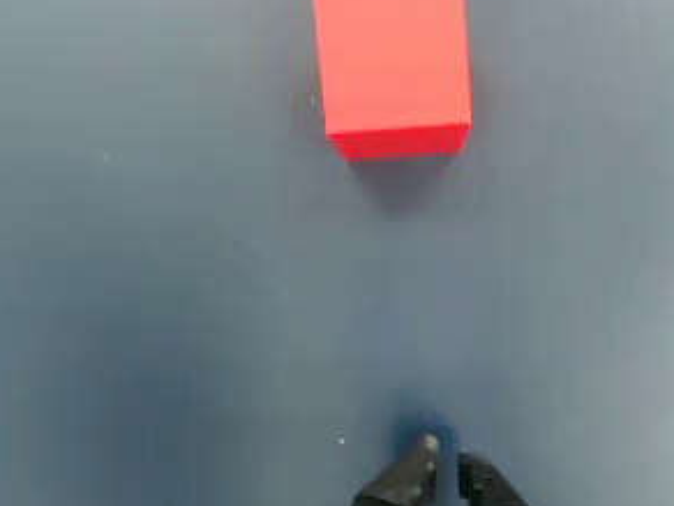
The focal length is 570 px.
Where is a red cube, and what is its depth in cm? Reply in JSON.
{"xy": [393, 61], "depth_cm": 11.2}
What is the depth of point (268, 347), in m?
0.156
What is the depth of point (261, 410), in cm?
15.6
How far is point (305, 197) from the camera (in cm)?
15.5
